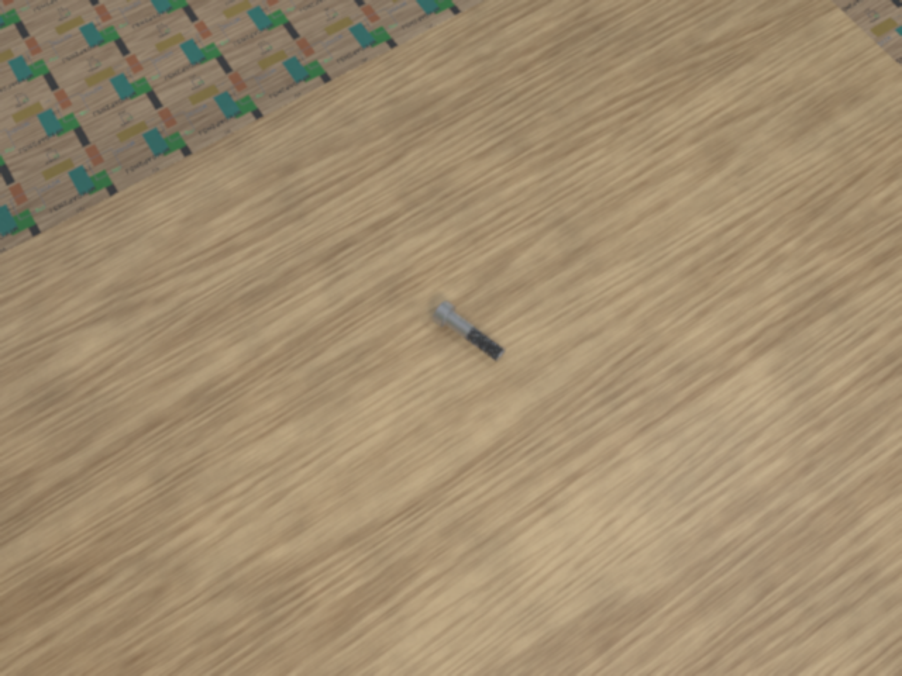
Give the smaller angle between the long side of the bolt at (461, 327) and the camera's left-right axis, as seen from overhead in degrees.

38

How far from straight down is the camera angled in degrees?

19

